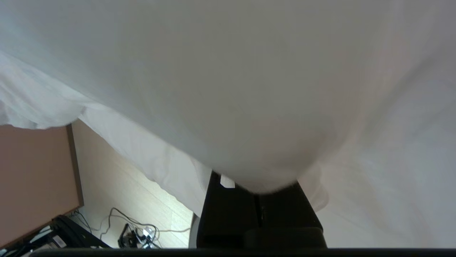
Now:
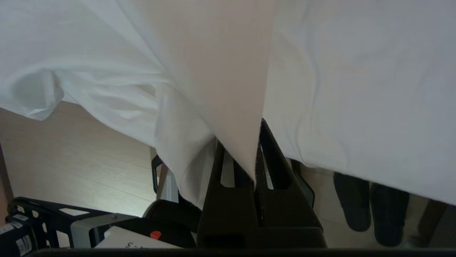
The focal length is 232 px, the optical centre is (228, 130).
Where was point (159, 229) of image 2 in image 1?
out of view
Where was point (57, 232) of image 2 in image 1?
out of view
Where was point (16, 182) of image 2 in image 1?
[78, 137]
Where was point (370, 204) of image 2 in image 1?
out of view
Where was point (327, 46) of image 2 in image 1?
out of view
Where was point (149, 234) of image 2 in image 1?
out of view
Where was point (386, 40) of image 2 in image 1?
out of view
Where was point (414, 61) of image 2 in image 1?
out of view
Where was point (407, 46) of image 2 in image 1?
out of view
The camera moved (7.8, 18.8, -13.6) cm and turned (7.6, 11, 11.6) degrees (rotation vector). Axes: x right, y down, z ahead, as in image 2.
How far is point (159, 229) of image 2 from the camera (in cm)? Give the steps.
Same point in image 1: out of view, so can't triangulate
Estimated depth ≈ 47.3 cm
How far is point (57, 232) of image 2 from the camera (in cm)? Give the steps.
Same point in image 1: out of view, so can't triangulate
Estimated depth ≈ 51.1 cm
